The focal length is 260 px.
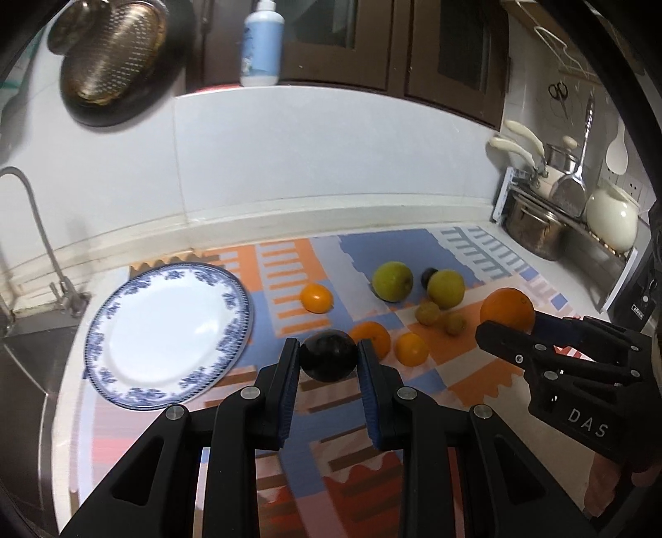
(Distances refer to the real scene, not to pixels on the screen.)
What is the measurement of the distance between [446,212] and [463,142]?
0.166 metres

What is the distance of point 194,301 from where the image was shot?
0.272 m

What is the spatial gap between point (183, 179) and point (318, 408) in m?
0.349

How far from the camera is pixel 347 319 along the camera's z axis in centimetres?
27.7

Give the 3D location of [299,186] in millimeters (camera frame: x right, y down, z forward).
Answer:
(-46, -153, 388)

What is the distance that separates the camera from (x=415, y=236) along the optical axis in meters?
0.444

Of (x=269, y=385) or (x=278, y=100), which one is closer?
(x=269, y=385)

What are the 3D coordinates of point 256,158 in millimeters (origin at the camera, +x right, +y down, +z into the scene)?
(-105, -181, 336)

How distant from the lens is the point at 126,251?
31.9 centimetres

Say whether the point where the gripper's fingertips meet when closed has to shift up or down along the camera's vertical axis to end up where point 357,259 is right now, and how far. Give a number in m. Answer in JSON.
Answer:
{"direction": "up", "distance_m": 0.066}

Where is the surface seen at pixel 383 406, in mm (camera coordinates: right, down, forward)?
(18, 41, 74)

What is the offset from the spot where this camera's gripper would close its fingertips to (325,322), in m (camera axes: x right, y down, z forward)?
(-0.003, 0.010, 0.141)

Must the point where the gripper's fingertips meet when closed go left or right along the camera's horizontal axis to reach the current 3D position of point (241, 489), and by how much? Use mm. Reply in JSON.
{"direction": "left", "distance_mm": 19}

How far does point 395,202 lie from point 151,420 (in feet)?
1.615

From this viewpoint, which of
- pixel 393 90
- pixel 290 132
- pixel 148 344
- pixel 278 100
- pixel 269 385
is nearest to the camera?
pixel 269 385

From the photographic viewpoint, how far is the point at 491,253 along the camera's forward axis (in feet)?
1.423

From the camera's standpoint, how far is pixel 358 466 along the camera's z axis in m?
0.154

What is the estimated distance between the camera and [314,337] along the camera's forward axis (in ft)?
0.386

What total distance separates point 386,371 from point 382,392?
0.015m

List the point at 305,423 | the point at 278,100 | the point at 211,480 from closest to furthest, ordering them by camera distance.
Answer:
the point at 211,480
the point at 305,423
the point at 278,100

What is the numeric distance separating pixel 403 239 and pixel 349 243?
0.103 m

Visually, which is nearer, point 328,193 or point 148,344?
point 148,344

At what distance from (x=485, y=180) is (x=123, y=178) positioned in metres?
0.745

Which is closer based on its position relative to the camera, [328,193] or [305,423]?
[305,423]

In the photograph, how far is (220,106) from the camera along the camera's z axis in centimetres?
26.6

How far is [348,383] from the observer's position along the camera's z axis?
214 millimetres

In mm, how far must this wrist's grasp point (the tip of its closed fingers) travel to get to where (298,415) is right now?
96
